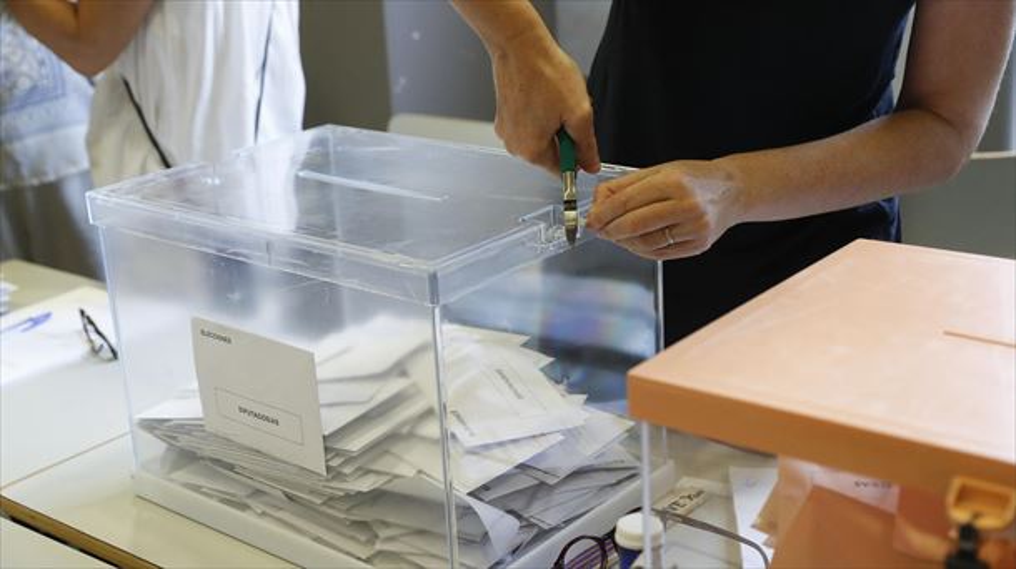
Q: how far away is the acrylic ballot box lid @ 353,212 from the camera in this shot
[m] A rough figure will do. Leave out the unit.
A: 1.8
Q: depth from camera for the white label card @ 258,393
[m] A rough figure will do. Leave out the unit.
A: 1.7
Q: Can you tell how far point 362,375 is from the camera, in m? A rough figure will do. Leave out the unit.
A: 1.7
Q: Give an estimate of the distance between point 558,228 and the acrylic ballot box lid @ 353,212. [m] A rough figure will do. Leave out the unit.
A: 0.2
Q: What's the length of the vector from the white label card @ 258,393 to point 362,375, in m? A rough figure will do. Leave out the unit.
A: 0.1
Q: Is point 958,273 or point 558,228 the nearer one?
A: point 958,273
